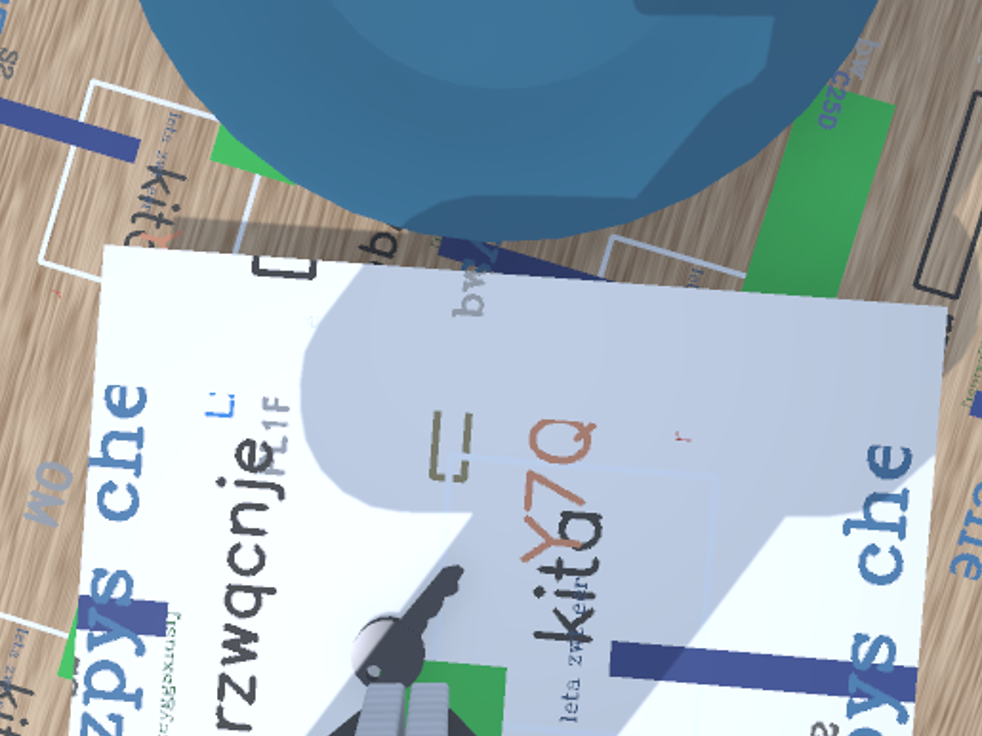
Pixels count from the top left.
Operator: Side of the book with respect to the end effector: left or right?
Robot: Right.
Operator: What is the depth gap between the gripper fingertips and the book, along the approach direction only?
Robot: 0.06 m.
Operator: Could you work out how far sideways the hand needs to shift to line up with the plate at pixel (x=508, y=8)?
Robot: 0.02 m right.
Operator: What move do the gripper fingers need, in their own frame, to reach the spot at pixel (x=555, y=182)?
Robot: 0.03 m right; 0.11 m up; 0.07 m forward.
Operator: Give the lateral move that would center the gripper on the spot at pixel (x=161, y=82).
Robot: 0.08 m left.
